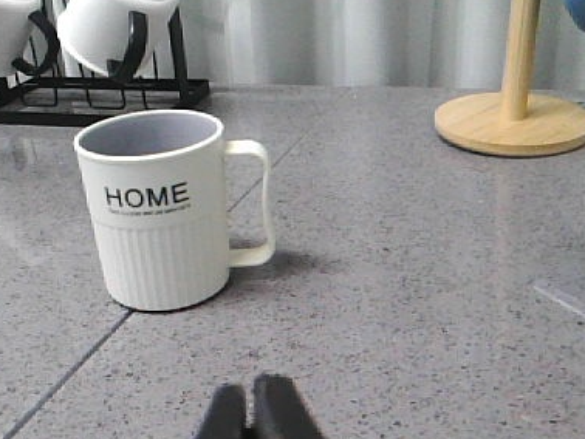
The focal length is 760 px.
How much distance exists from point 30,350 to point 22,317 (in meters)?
0.035

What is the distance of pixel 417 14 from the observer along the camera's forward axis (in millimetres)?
798

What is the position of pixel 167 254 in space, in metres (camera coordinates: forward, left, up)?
(0.410, 0.068, -0.019)

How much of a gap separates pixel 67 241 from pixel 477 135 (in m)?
0.330

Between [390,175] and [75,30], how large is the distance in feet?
1.018

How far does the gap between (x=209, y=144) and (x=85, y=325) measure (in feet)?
0.406

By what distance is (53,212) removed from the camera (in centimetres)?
56.2

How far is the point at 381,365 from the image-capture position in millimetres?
376

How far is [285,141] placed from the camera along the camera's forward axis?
0.672 meters

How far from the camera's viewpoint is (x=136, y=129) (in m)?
0.448

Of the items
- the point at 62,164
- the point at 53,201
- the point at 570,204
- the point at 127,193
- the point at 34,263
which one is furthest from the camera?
the point at 62,164

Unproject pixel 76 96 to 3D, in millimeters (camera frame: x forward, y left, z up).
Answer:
(828, 237, 135)

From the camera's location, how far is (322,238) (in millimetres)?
501

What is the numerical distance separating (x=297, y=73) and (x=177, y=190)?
48.5 centimetres

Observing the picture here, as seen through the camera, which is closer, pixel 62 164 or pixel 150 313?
pixel 150 313

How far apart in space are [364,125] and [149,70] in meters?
0.276

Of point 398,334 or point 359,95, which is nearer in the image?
point 398,334

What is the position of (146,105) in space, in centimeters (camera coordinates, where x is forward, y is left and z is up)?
(74.8, 14.5, 11.2)

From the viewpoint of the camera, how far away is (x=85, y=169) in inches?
15.71

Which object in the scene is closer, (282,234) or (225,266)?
(225,266)

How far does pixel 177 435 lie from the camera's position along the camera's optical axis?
336 mm

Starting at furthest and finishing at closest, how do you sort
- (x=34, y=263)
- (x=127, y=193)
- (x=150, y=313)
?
(x=34, y=263), (x=150, y=313), (x=127, y=193)

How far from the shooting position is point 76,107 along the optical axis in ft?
2.593
